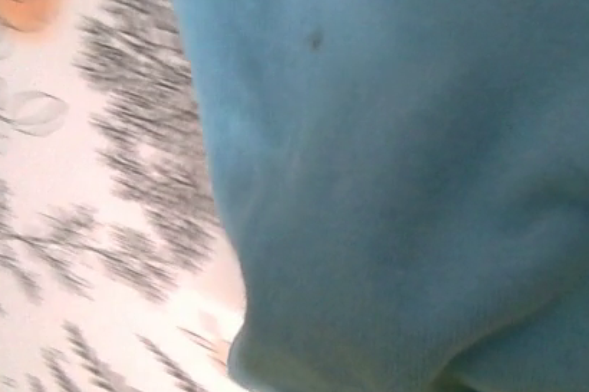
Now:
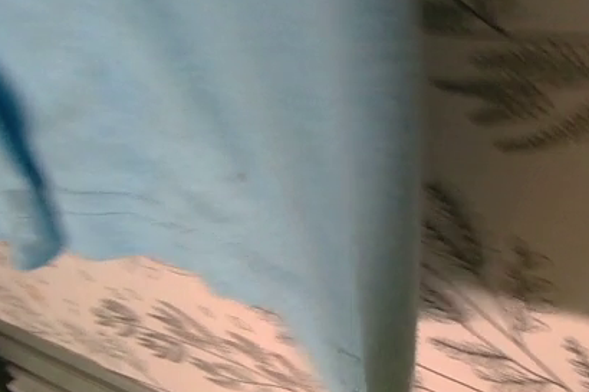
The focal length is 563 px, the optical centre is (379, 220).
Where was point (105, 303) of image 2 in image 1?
out of view
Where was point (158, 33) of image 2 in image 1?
out of view
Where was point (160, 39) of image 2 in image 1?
out of view
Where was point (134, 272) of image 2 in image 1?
out of view
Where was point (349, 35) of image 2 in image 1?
out of view
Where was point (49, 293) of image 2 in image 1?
out of view
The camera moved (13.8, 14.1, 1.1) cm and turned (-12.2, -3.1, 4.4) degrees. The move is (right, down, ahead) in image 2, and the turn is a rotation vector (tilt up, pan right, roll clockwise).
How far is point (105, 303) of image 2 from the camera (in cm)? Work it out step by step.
In image 1: out of view, so can't triangulate
Depth by eye: about 20.1 cm
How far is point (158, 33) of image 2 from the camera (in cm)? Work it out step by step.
In image 1: out of view, so can't triangulate
Depth by eye: about 10.8 cm
